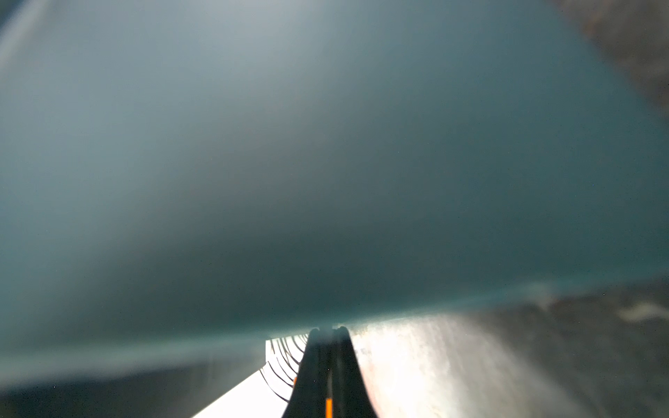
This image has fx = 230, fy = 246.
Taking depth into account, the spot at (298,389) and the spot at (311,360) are 1.1 cm apart.
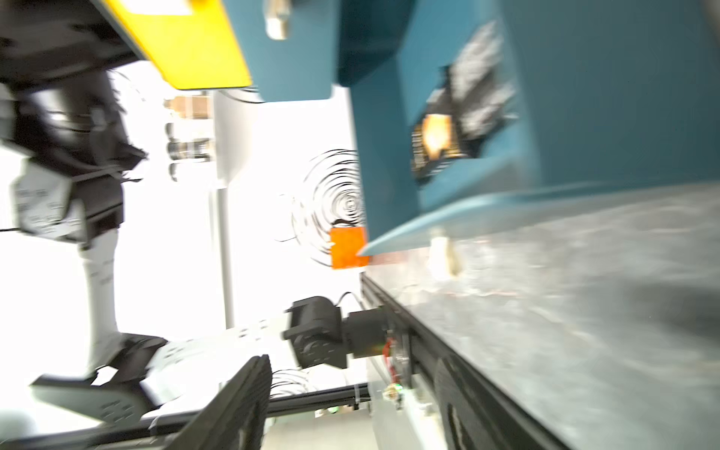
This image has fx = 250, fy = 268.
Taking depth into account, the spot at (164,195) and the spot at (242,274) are 28.0 cm apart.
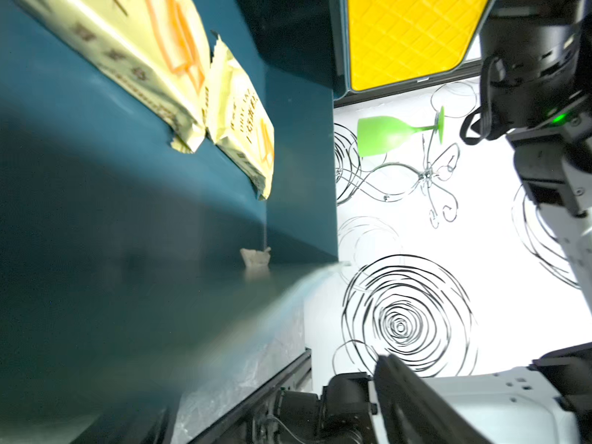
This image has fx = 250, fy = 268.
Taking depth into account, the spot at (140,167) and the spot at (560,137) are 31.4 cm apart.
